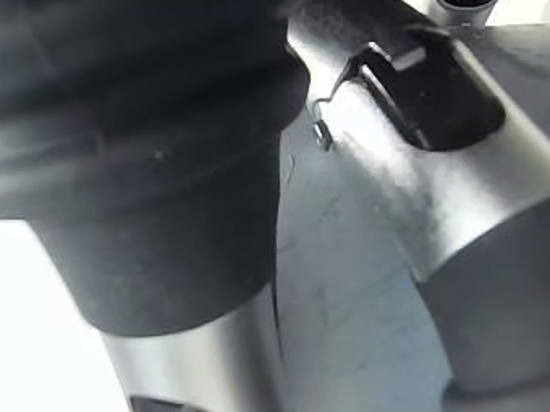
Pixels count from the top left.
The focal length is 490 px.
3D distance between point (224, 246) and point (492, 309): 37 millimeters
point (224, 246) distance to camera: 60 millimeters
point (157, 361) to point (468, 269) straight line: 45 millimeters
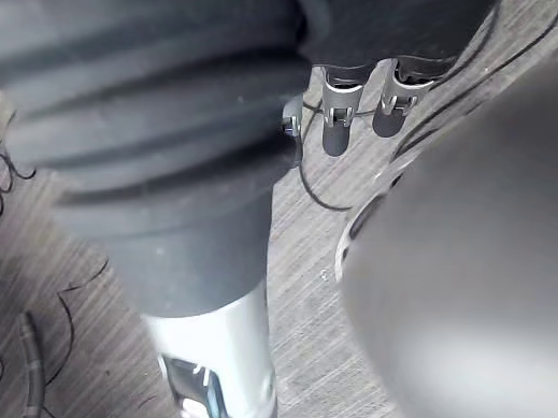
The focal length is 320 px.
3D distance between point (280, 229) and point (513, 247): 549 millimeters
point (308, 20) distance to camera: 55 millimeters
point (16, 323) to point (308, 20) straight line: 1245 millimeters
